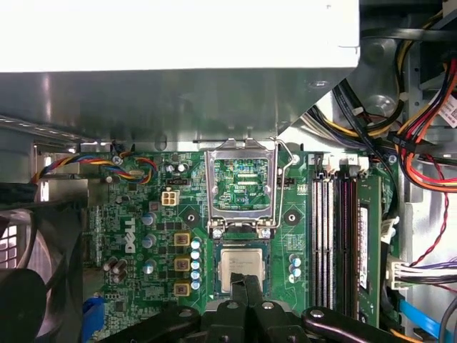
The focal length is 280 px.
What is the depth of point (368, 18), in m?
0.218
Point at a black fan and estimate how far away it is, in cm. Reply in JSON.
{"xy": [21, 286], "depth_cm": 11.8}
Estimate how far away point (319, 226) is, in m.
0.209
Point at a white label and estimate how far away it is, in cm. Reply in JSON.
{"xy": [363, 246], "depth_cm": 18.9}
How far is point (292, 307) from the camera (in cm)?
21.0
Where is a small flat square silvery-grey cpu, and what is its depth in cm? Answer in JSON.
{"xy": [239, 266], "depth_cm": 20.6}
